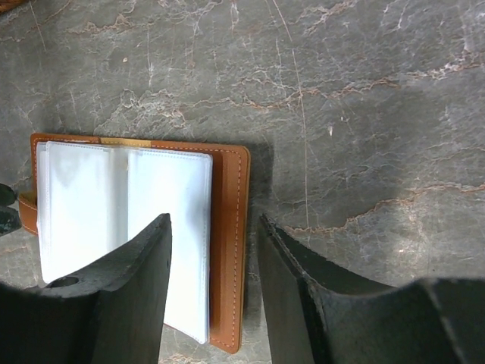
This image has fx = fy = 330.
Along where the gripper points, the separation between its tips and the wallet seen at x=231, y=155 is 23 mm.
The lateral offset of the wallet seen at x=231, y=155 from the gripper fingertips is 8 mm right.
